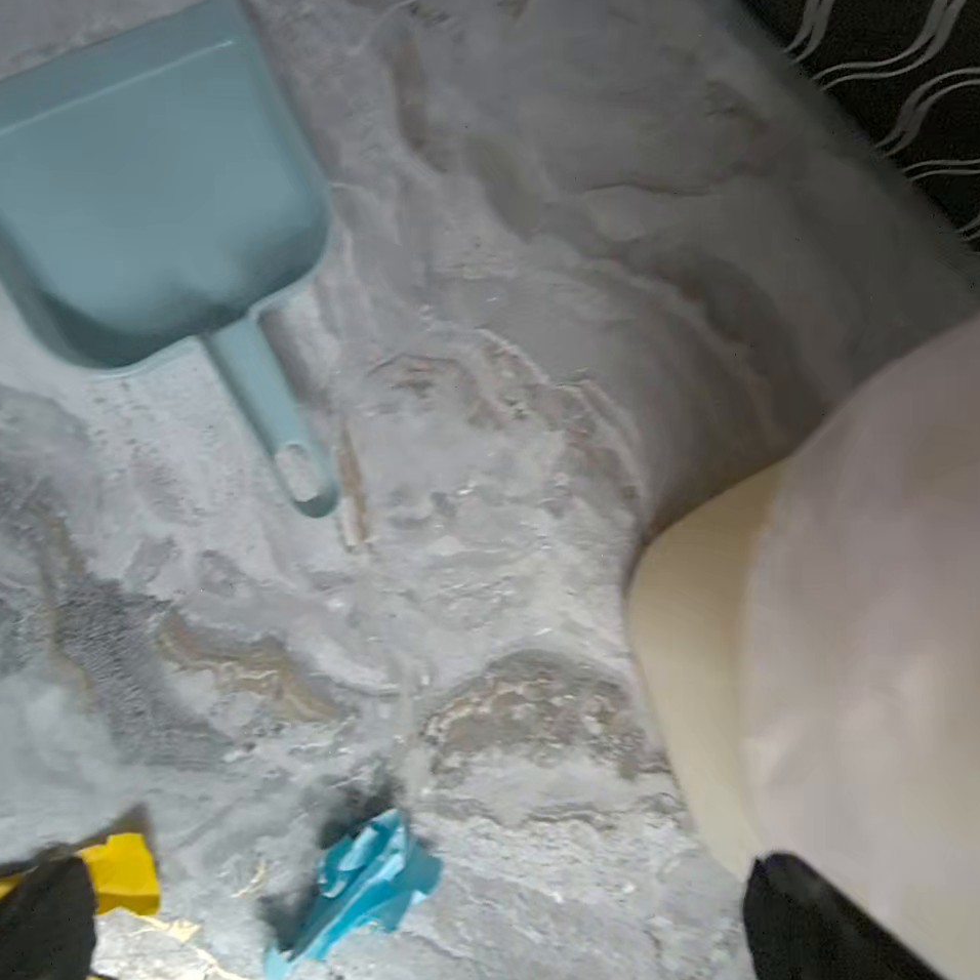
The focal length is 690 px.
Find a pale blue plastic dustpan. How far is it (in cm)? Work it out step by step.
Location: (131, 176)
Endpoints: (50, 347), (329, 210)
Apparent size = √((329 - 50)² + (347 - 210)²) = 311 px
True size ≈ 11.8 cm
Depth = focal length · true size / apparent size = 690 · 11.8 / 311 = 26.2 cm
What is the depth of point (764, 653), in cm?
20.5
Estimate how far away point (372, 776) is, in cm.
30.0
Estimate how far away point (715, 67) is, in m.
0.355
